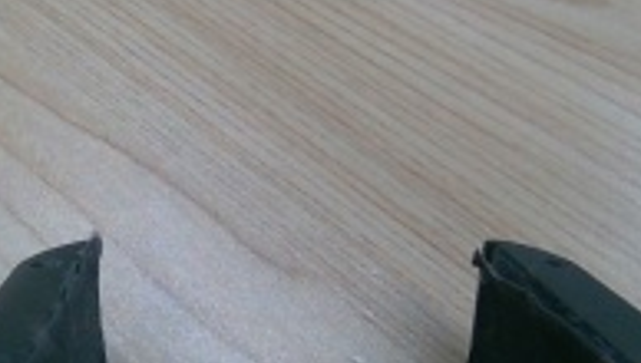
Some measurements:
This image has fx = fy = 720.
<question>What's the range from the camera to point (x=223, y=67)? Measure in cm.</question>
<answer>Approximately 14.3 cm.</answer>
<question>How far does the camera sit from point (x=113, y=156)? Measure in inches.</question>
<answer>Approximately 5.0 in.</answer>
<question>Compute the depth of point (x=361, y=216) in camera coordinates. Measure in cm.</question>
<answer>Approximately 12.5 cm.</answer>
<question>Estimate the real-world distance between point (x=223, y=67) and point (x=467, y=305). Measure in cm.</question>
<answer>Approximately 6.5 cm.</answer>
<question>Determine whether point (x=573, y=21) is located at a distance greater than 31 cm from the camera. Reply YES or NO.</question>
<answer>NO.</answer>
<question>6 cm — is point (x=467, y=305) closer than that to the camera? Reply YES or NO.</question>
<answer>NO.</answer>
